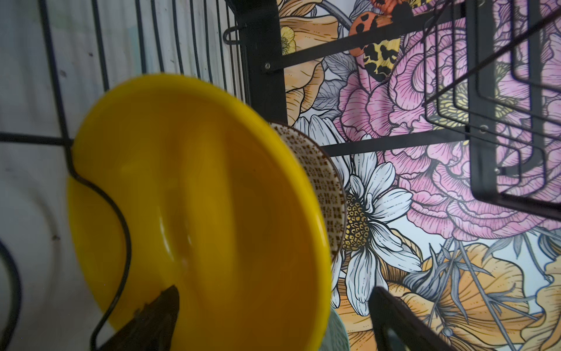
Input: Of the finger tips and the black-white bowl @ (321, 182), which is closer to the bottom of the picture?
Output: the finger tips
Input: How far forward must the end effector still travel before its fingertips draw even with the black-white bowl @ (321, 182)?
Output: approx. 0.050 m
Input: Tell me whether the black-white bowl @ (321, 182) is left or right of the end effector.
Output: right
